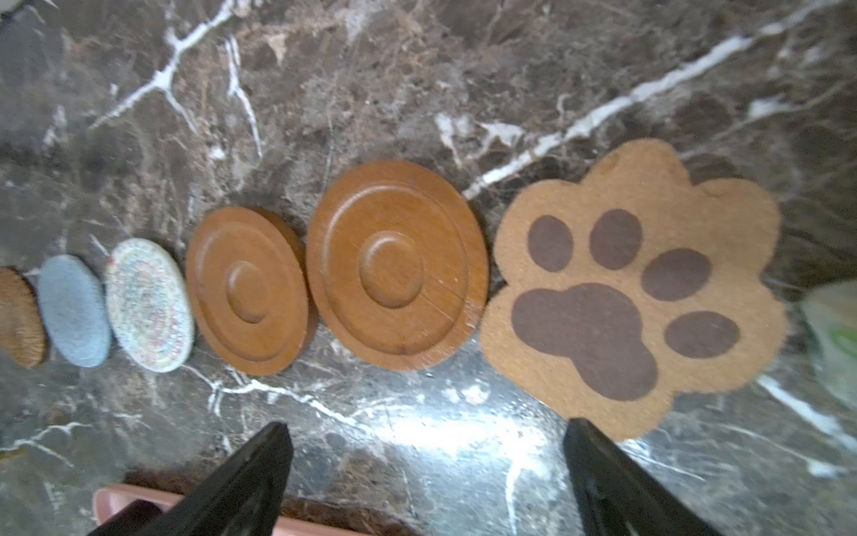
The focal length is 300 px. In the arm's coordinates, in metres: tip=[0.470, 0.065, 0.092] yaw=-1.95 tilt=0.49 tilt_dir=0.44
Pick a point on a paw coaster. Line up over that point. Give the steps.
Paw coaster: pixel (635, 311)
Going straight down, the gripper lands at: (474, 344)
Error right in the picture ≈ 0.071 m
Error up in the picture ≈ 0.026 m
Picture right, in the arm's axes = (cos(yaw), sin(yaw)) = (cos(-1.95), sin(-1.95)) = (-0.370, -0.929)
Picture up, in the arm's axes = (-sin(yaw), cos(yaw)) = (0.929, -0.370)
Move = error right × picture right + error up × picture up = 0.071 × (-0.370, -0.929) + 0.026 × (0.929, -0.370) = (-0.002, -0.076) m
New position = tip + move = (0.470, 0.065) + (-0.002, -0.076) = (0.468, -0.011) m
Distance to move = √((-0.002)² + (-0.076)²) = 0.076 m
Lined up before moving (within 0.02 m)? 0.076 ≥ 0.02, so no
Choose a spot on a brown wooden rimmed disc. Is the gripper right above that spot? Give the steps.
Brown wooden rimmed disc: pixel (397, 257)
Going straight down, the gripper lands at: (474, 344)
Error right in the picture ≈ -0.041 m
Error up in the picture ≈ 0.044 m
Picture right, in the arm's axes = (cos(yaw), sin(yaw)) = (cos(-1.95), sin(-1.95)) = (-0.370, -0.929)
Picture up, in the arm's axes = (-sin(yaw), cos(yaw)) = (0.929, -0.370)
Move = error right × picture right + error up × picture up = -0.041 × (-0.370, -0.929) + 0.044 × (0.929, -0.370) = (0.056, 0.022) m
New position = tip + move = (0.470, 0.065) + (0.056, 0.022) = (0.526, 0.087) m
Distance to move = √(0.056² + 0.022²) = 0.060 m
Lined up (within 0.02 m)? 0.060 ≥ 0.02, so no
